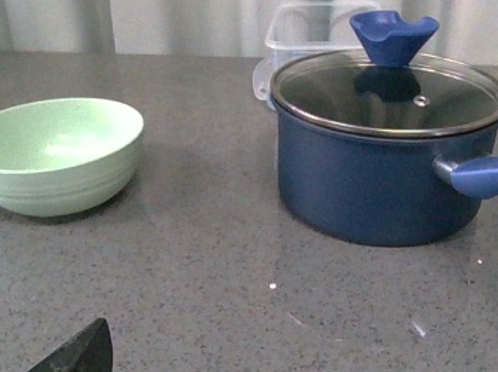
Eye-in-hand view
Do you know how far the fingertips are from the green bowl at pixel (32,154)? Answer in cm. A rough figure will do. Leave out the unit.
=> 43
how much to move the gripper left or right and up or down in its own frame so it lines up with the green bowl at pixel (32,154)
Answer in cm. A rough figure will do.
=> left 22, down 13
